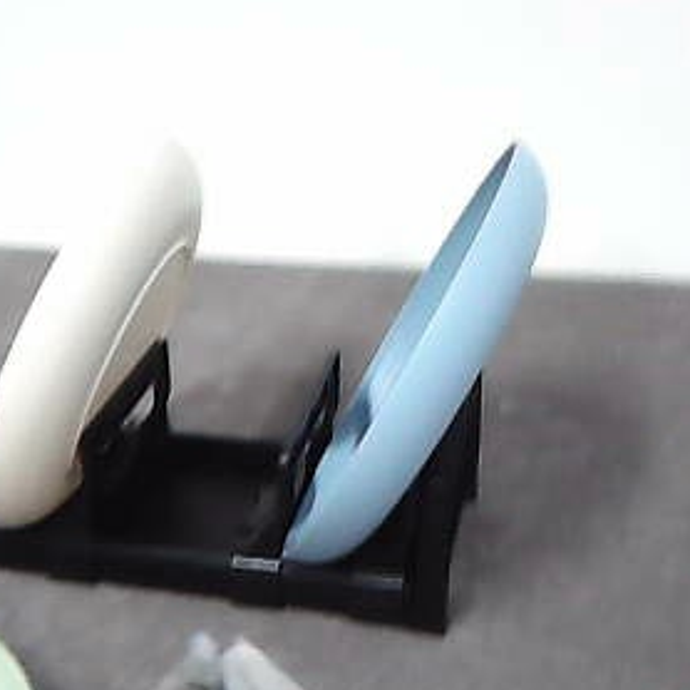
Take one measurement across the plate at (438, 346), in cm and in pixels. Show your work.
Physical size ≈ 17.9 cm
Edges: (312, 562), (540, 169)
Size in pixels = √((540 - 312)² + (562 - 169)²) = 454 px
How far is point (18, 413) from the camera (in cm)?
44.1
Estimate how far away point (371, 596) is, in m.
0.478
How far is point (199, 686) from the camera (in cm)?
11.7
